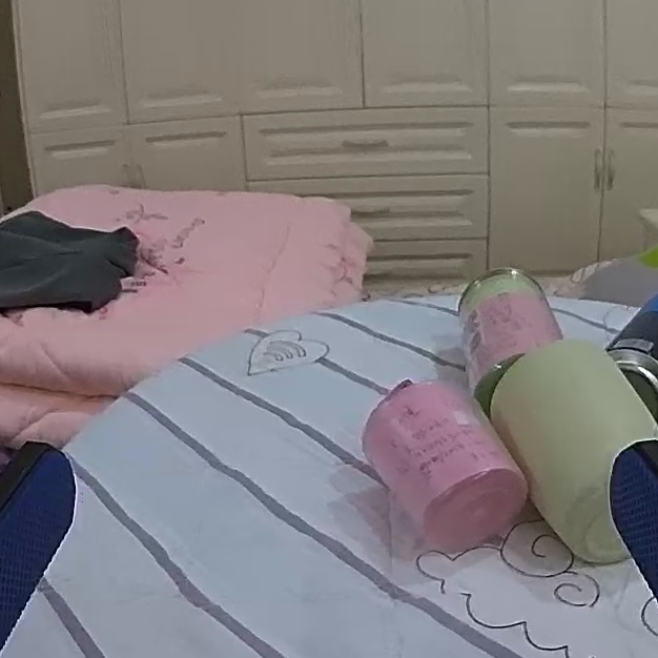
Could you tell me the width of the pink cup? about 5.6 cm
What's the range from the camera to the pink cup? about 28.2 cm
